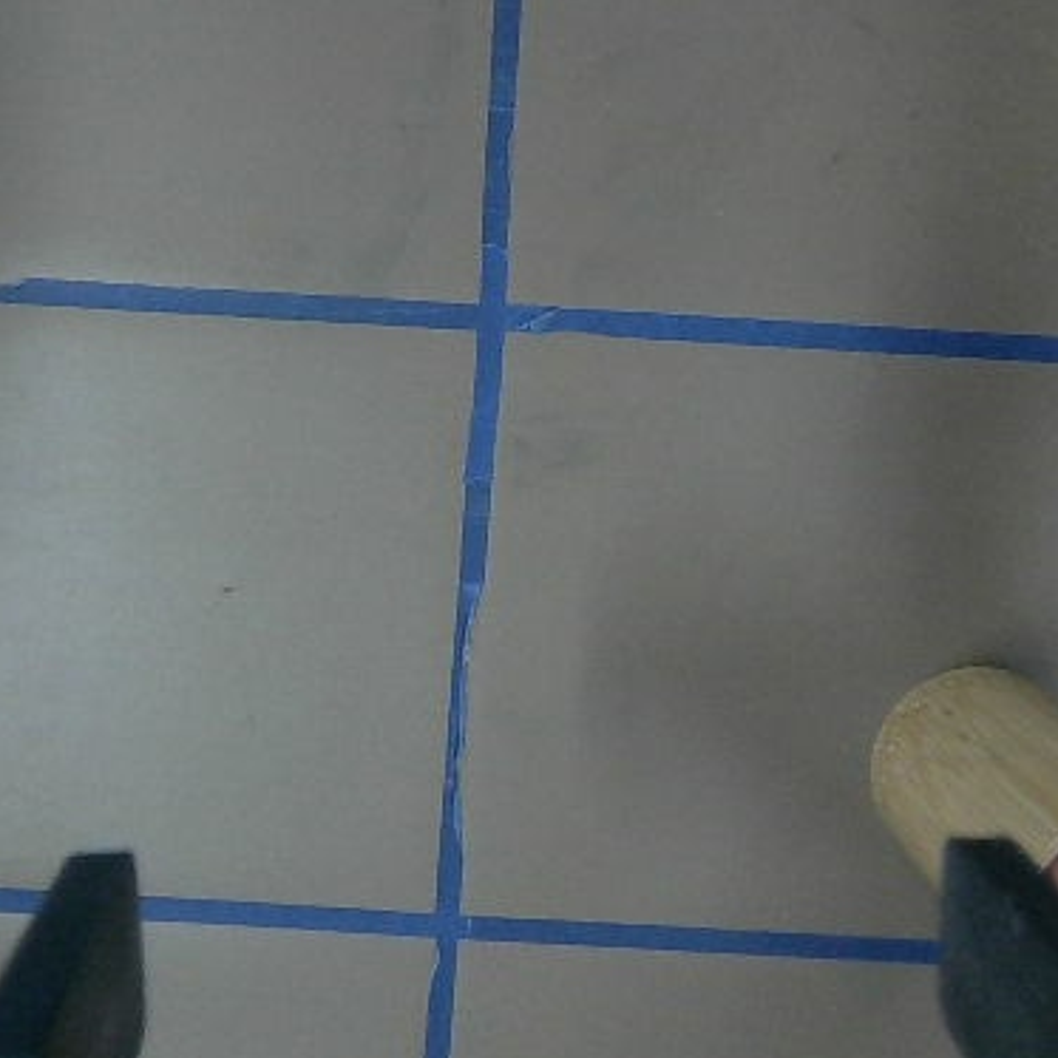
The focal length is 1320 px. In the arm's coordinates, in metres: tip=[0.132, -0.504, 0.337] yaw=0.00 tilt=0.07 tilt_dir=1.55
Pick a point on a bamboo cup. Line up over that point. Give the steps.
Bamboo cup: pixel (979, 758)
Where the gripper would land: (468, 514)
Gap right in the picture ≈ 0.169 m
Gap up in the picture ≈ -0.078 m
Picture right, in the arm's axes = (cos(yaw), sin(yaw)) = (cos(0.00), sin(0.00)) = (1.000, 0.000)
Picture up, in the arm's axes = (-sin(yaw), cos(yaw)) = (0.000, 1.000)
Move = gap right × picture right + gap up × picture up = 0.169 × (1.000, 0.000) + (-0.078) × (0.000, 1.000) = (0.169, -0.078) m
Goal = tip + move = (0.132, -0.504) + (0.169, -0.078) = (0.301, -0.582) m
Length of the move = √(0.169² + (-0.078)²) = 0.186 m
Lined up before moving (within 0.02 m)? 0.186 ≥ 0.02, so no
